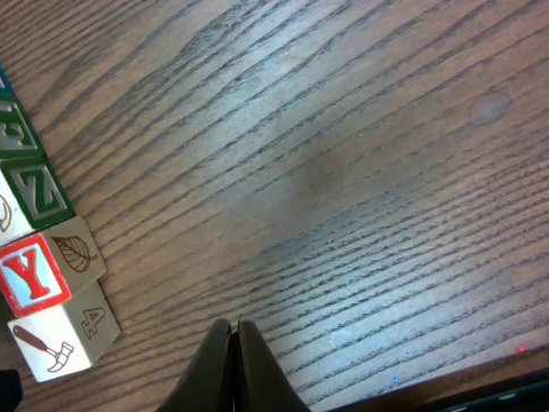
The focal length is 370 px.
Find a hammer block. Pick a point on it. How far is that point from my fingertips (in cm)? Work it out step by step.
Where the fingertips would meet: pixel (231, 341), depth ≈ 9.5 cm
Hammer block: pixel (66, 333), depth ≈ 15.3 cm
Forward = object depth - fingertip depth = 15.3 - 9.5 = 5.8 cm
Right of the fingertips ≈ -6.8 cm
Down from the fingertips ≈ 1.9 cm
Distance = √(forward² + right² + down²) = √(5.8² + (-6.8)² + 1.9²) = 9.1 cm
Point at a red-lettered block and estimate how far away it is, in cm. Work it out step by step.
Location: (46, 267)
Edges: (34, 235), (62, 302)
Size in the image = √((62 - 34)² + (302 - 235)²) = 73 px
Physical size ≈ 3.0 cm
Distance from the camera = focal length × physical size / size in the image = 370 × 3.0 / 73 = 15.2 cm
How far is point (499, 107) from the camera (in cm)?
13.8
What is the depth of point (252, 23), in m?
0.147
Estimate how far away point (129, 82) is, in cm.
16.0
